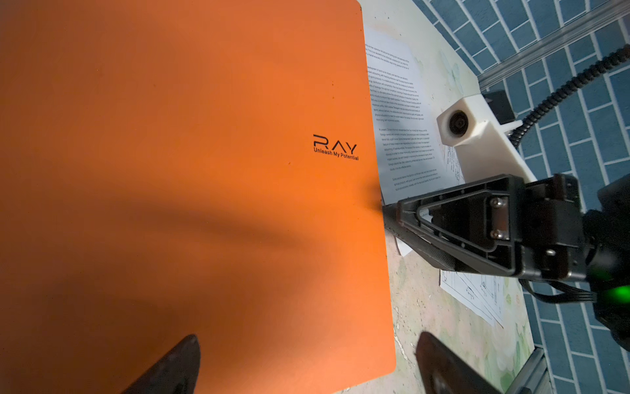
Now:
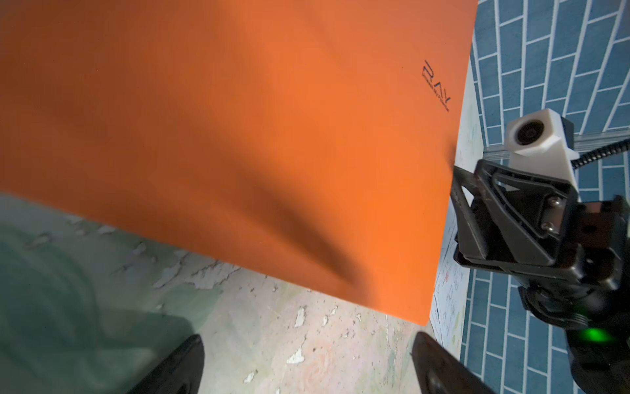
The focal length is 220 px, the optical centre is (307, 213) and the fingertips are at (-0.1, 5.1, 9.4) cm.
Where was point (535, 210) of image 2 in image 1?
[481, 218]
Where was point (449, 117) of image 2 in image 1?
[361, 163]
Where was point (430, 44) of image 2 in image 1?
[314, 115]
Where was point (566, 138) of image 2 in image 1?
[496, 113]
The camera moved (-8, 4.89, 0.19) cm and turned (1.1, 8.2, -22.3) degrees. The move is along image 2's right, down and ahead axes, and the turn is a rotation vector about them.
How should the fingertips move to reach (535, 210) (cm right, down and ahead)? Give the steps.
Same point in image 1: (481, 218)
Lens distortion: small
Corrected for the turn = (481, 218) rotated by (-1.1, -8.2, 22.3) degrees = (422, 276)
Shift in x = 422 - 535 = -113 px
Pixels from centre = 422 - 307 = 115 px
Depth = (focal length * move right - pixels from centre * move ahead) / shift = (220 * (-8) - 115 * 0.19) / (-113) = (-1760 - 21.85) / (-113) = -1781.85 / (-113) = 15.8 cm
Right of the camera = (x - centre x) * depth / focal length = (535 - 307) * 15.8 / 220 = 16.4 cm
Down from the camera = (y - centre y) * depth / focal length = (210 - 213) * 15.8 / 220 = -0.2 cm
From the fingertips = (right, down, depth) - fingertips = (16.4, -0.2, 15.8) - (-0.1, 5.1, 9.4) = (16.5, -5.3, 6.4) cm
Between the fingers? no
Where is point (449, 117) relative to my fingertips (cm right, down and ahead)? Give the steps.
Same point in image 1: (361, 163)
Lens distortion: small
Corrected for the turn = (361, 163) rotated by (-1.1, -8.2, 22.3) degrees = (343, 186)
Shift in x = 343 - 449 = -106 px
Pixels from centre = 343 - 307 = 36 px
Depth = (focal length * move right - pixels from centre * move ahead) / shift = (220 * (-8) - 36 * 0.19) / (-106) = (-1760 - 6.84) / (-106) = -1766.84 / (-106) = 16.7 cm
Right of the camera ~ 10.9 cm
Down from the camera ~ -6.8 cm
From the fingertips = (right, down, depth) - fingertips = (10.9, -6.8, 16.7) - (-0.1, 5.1, 9.4) = (11.0, -11.9, 7.3) cm
Between the fingers? no
